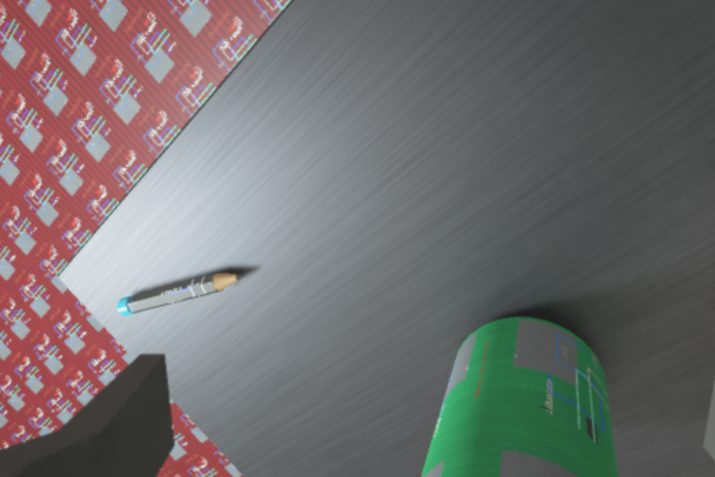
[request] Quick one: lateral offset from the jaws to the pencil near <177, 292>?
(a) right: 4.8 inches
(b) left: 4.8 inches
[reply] b
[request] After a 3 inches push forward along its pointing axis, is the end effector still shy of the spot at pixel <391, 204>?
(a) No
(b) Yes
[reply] b
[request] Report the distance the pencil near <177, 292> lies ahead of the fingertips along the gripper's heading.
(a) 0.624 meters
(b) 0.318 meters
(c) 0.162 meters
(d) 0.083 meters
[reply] c
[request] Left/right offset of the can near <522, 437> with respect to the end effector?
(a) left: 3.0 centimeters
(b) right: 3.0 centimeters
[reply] b
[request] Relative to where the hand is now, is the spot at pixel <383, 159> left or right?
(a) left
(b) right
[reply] a
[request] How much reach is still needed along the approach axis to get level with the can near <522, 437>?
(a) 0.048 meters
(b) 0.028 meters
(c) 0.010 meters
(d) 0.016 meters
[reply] a
